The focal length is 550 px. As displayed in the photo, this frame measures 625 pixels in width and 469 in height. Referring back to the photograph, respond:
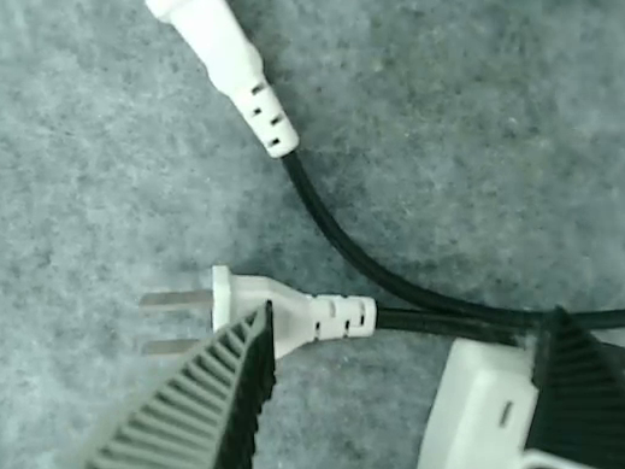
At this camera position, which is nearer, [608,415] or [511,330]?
[608,415]

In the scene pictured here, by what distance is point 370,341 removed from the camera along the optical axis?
0.126m

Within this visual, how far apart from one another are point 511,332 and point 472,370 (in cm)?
1.5

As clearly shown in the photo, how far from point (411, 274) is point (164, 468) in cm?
6.6

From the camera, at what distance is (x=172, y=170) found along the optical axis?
0.113m

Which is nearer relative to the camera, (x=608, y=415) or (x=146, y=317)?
(x=608, y=415)

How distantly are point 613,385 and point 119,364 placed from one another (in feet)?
0.337

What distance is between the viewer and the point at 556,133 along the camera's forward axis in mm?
108

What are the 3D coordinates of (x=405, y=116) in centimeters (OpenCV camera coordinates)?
(1.9, -2.4, 10.8)

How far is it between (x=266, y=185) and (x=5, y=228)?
0.057 metres

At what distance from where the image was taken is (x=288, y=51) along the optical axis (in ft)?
0.341

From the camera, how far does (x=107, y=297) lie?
12.4 cm

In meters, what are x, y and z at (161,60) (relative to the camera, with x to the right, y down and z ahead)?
(-0.029, -0.033, 0.105)

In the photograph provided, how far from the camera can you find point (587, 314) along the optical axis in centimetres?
12.3

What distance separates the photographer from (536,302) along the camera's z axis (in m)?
0.124

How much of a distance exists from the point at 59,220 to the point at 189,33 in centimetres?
5.2

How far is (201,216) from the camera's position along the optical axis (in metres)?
0.117

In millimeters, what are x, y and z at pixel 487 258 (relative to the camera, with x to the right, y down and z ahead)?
(38, 5, 120)

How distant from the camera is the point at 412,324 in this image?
4.66 inches

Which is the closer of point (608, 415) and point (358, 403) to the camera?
point (608, 415)

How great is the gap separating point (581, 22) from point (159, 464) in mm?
104
